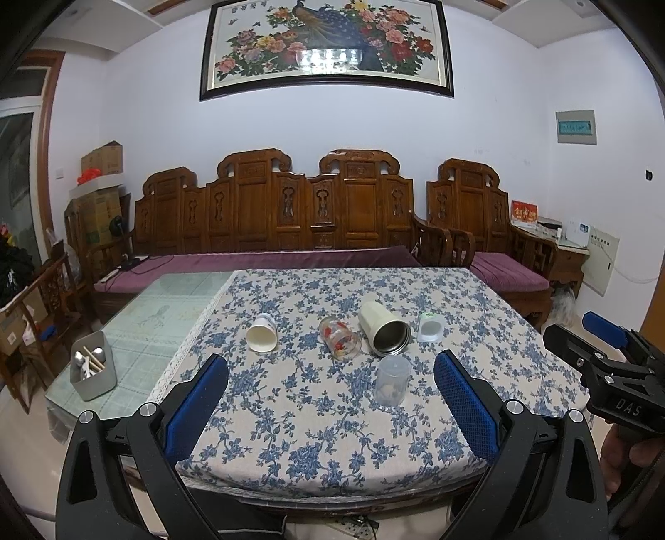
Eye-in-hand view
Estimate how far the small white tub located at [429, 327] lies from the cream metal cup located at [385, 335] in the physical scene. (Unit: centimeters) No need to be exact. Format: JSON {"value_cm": 11}
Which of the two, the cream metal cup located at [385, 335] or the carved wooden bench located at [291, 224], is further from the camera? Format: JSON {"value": "carved wooden bench"}
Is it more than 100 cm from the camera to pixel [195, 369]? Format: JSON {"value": false}
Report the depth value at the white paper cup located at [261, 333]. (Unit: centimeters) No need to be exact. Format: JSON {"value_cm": 54}
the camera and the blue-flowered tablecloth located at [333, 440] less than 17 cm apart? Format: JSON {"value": false}
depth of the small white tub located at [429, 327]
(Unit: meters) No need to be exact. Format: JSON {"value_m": 0.57}
